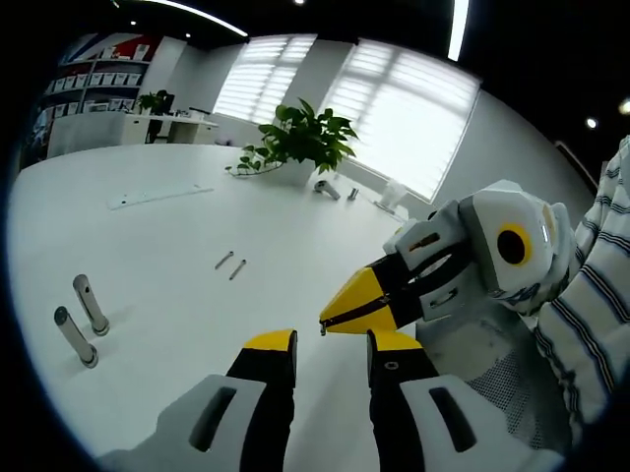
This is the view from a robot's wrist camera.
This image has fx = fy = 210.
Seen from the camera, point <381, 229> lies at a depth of 80.6 cm.
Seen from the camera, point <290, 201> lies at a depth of 65.0 cm.
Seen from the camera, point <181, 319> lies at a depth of 17.3 cm.
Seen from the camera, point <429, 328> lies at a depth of 31.1 cm.
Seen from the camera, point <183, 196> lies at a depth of 38.8 cm.
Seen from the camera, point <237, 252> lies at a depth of 31.9 cm.
